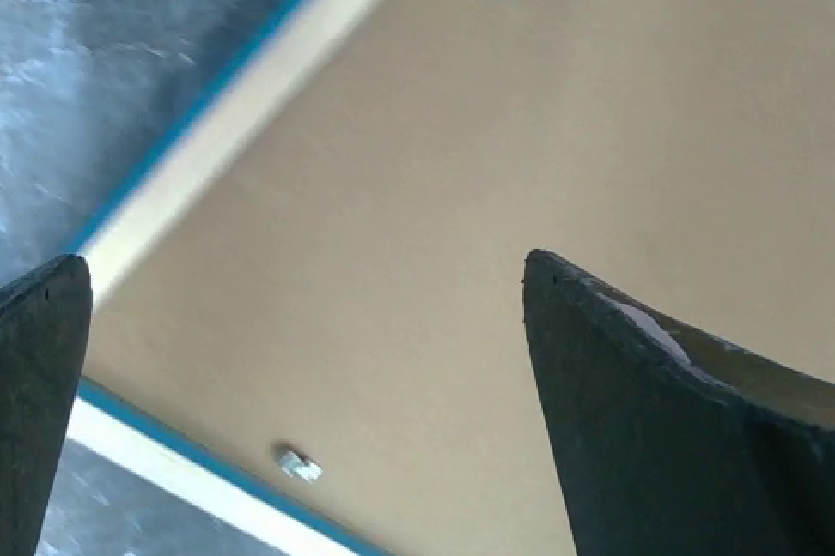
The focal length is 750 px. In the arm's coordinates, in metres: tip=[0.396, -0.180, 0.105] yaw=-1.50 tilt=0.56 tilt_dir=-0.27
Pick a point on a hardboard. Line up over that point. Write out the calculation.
Hardboard: pixel (705, 115)
Spot straight below the gripper: (245, 134)
Error right in the picture ~ 0.169 m
Error up in the picture ~ -0.004 m
Picture right, in the arm's axes = (cos(yaw), sin(yaw)) = (cos(-1.50), sin(-1.50)) = (0.071, -0.997)
Picture up, in the arm's axes = (-sin(yaw), cos(yaw)) = (0.997, 0.071)
Move = error right * picture right + error up * picture up = 0.169 * (0.071, -0.997) + (-0.004) * (0.997, 0.071) = (0.008, -0.169) m
Target = tip + move = (0.396, -0.180) + (0.008, -0.169) = (0.404, -0.349) m
Distance to move = sqrt(0.008**2 + (-0.169)**2) = 0.169 m
Lined up before moving (within 0.02 m)? 0.169 >= 0.02, so no
